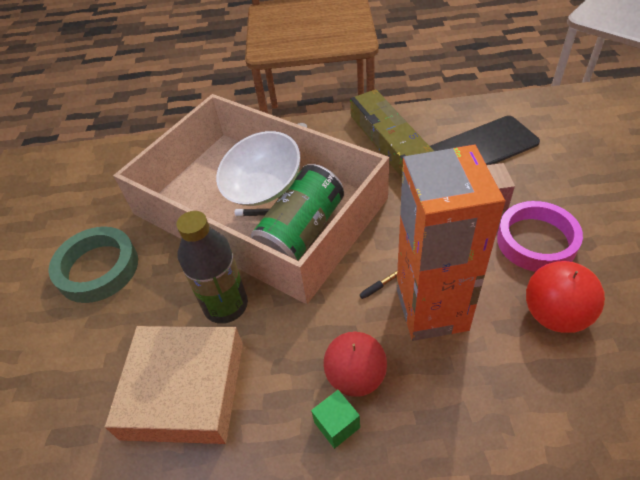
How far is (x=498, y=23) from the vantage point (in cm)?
257.8

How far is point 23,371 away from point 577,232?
2.192 ft

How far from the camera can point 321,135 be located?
70.3cm

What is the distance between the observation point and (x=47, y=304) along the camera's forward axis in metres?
0.66

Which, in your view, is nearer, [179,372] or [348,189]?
[179,372]

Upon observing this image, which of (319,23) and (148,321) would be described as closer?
(148,321)

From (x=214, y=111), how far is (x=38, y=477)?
0.53m

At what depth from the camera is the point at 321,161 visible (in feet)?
2.43

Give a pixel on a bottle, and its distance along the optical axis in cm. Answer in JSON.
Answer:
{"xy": [210, 269], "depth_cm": 53.7}

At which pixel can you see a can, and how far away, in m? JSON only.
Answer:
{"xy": [300, 212], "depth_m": 0.624}

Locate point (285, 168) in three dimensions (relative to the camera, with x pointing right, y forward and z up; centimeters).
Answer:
(-4.5, 67.8, 9.3)

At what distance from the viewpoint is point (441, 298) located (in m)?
0.52

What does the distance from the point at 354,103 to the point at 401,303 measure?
35.0 centimetres

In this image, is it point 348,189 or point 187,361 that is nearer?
point 187,361

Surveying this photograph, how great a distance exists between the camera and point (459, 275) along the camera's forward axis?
49.5 cm

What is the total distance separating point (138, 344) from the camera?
22.15 inches

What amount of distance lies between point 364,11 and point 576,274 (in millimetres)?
1563

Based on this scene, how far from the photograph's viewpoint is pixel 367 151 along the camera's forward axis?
0.68 meters

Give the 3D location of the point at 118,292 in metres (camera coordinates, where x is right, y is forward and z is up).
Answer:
(-0.254, 0.658, -0.066)
